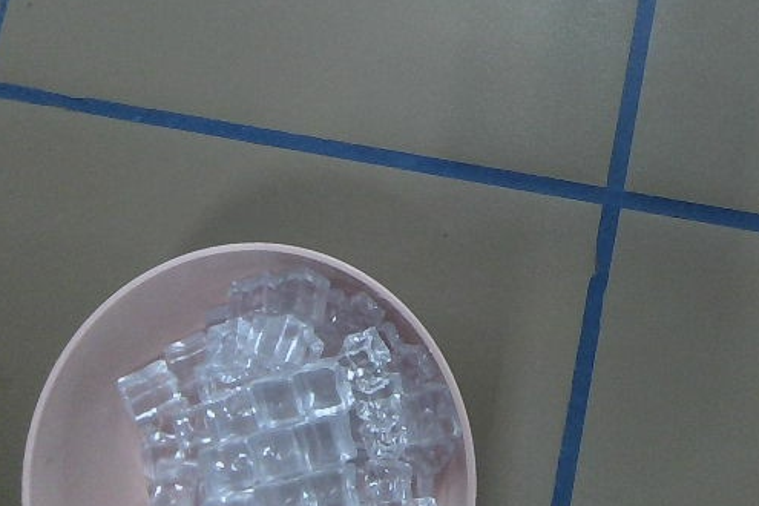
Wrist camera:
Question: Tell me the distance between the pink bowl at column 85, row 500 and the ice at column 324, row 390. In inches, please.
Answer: 5.0 in

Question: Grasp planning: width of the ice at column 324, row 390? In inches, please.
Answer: 1.0 in

